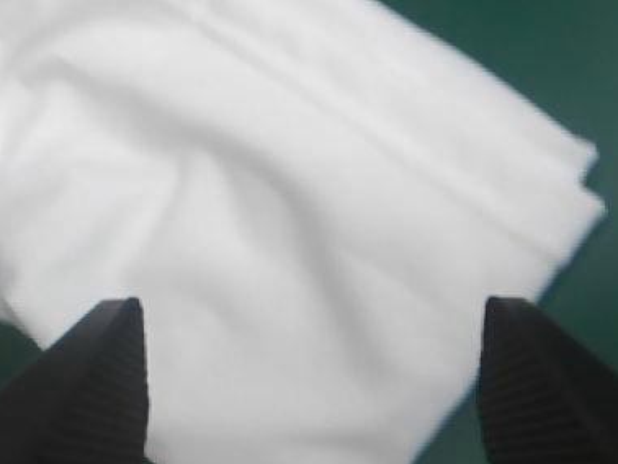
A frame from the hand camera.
Judging by depth only, is the T-shirt @ (201, 214) nearer to the viewer than the surface at (484, 363)? True or false? Answer: False
Tell me which of the surface at (51, 198) and the surface at (25, 383) is more distant from the lens. Answer: surface at (51, 198)
Distance of the T-shirt @ (201, 214) relative to the surface at (342, 211)? Report lengths in cm. Leave out the unit. Answer: 4.9
